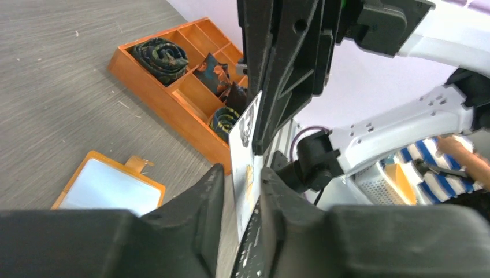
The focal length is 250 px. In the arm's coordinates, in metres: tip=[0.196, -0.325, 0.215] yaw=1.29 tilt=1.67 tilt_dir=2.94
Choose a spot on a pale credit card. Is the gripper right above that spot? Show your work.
Pale credit card: at (247, 163)
Spot straight below the gripper: (240, 170)
Gap right in the image: about 0.001 m
Gap up in the image: about 0.002 m
Image right, in the arm's axes = (cos(yaw), sin(yaw)) = (cos(1.29), sin(1.29)) = (0.277, 0.961)
Image up, in the arm's axes = (-sin(yaw), cos(yaw)) = (-0.961, 0.277)
Move = gap right * image right + gap up * image up = 0.001 * (0.277, 0.961) + 0.002 * (-0.961, 0.277) = (-0.002, 0.002) m
New position = tip + move = (0.196, -0.325) + (-0.002, 0.002) = (0.194, -0.323) m
Distance to move = sqrt((-0.002)^2 + 0.002^2) = 0.003 m
Lined up (within 0.02 m)? 0.003 < 0.02, so yes
